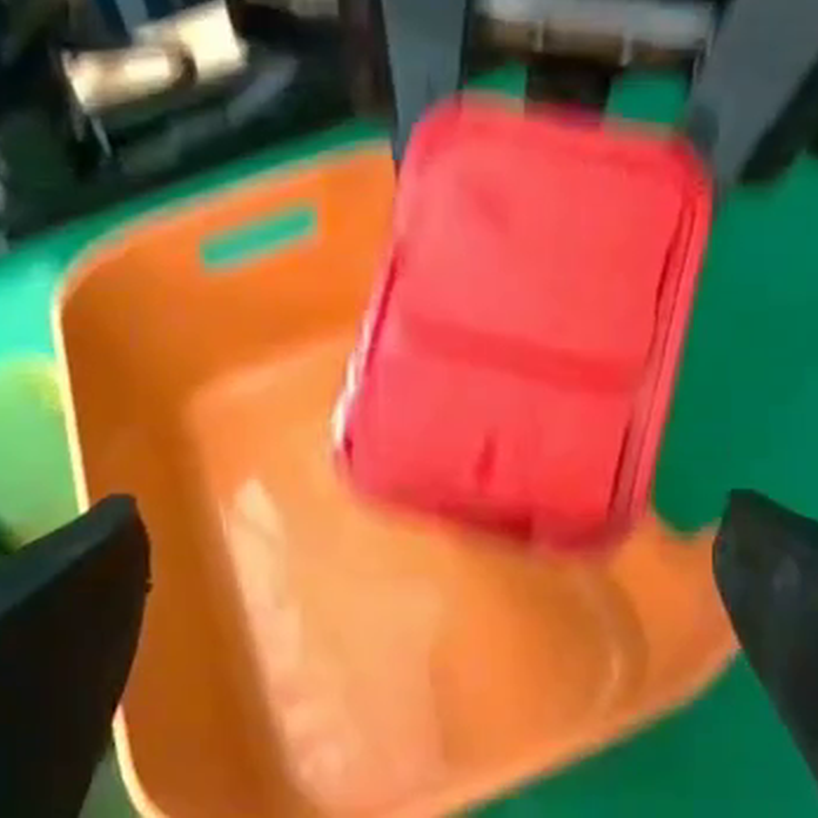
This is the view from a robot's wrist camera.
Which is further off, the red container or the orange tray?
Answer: the orange tray
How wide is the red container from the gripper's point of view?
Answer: 44 mm
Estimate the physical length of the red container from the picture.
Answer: 63 mm
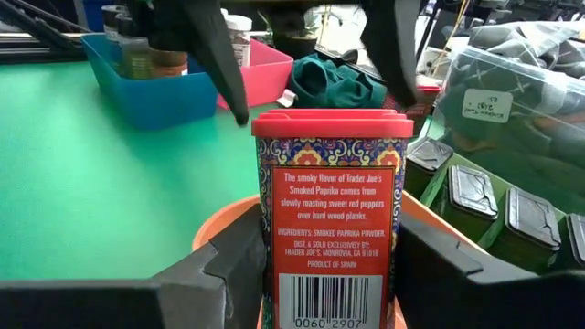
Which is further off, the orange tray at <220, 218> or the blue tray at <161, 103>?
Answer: the blue tray
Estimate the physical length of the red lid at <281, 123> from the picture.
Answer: 41 mm
